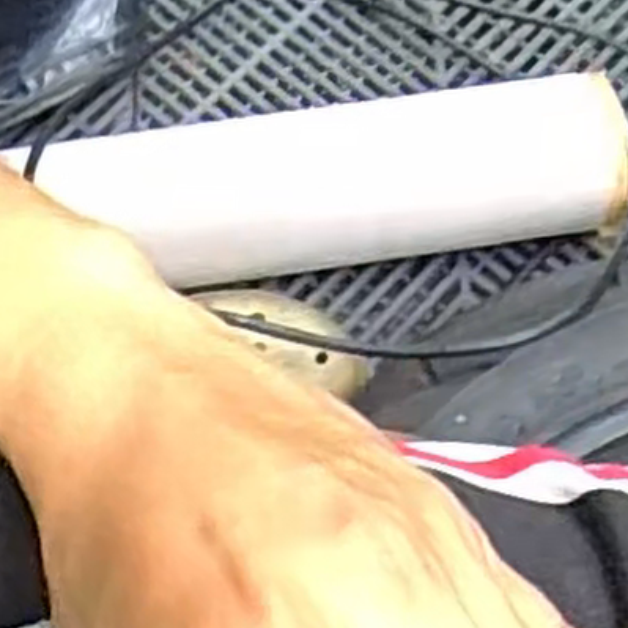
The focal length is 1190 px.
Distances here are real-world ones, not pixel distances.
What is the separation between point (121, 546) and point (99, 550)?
0.010 meters

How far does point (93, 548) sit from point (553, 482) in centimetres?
12.0

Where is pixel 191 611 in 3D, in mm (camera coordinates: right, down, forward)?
(-20, 47, 195)

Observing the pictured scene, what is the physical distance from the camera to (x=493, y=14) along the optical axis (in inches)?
28.58

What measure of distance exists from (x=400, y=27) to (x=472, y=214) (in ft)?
0.563

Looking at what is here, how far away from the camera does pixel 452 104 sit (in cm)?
63.8

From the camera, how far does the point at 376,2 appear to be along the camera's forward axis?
73.3cm

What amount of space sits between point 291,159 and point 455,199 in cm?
8.7

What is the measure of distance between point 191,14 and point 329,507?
1.911ft

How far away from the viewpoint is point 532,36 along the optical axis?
2.370 ft

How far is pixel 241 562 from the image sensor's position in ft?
0.647

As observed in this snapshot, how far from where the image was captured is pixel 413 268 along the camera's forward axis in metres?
0.688

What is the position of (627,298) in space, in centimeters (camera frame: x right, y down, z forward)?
(14.1, -0.8, 54.7)

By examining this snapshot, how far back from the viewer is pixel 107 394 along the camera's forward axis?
0.236m

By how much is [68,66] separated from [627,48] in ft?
1.108

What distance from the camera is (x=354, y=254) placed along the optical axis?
0.639 metres

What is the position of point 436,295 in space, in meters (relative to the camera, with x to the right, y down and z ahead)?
(0.070, -0.012, 0.686)

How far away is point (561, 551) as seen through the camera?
28.0 cm
